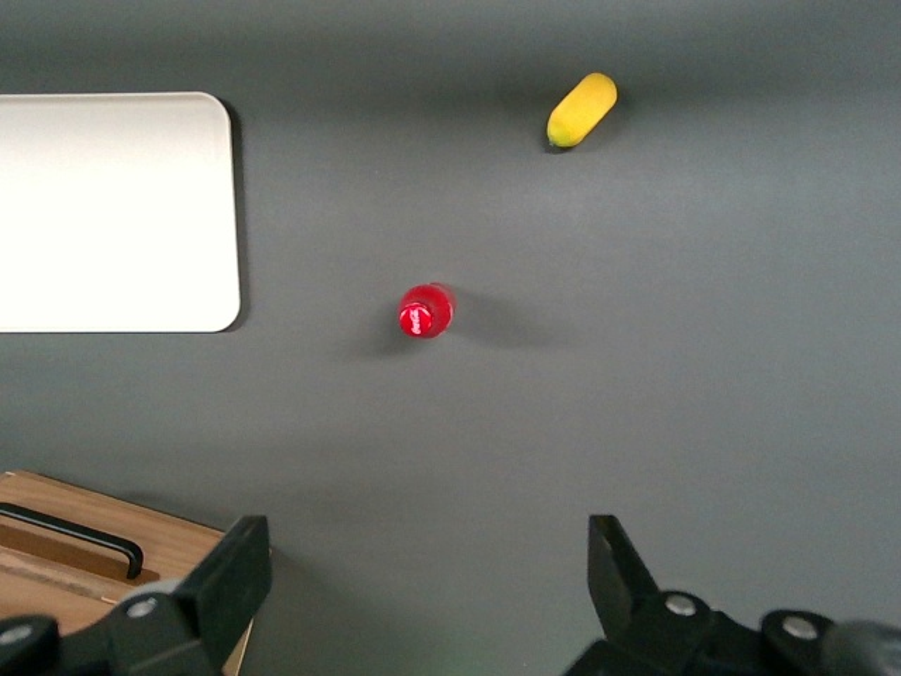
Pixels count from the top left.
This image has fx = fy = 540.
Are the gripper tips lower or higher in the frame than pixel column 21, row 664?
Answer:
higher
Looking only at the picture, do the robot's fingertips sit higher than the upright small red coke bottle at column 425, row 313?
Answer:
no
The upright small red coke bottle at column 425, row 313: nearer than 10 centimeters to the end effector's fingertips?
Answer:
no
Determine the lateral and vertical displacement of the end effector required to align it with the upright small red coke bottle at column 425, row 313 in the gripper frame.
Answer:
1.8 centimeters left / 3.6 centimeters up
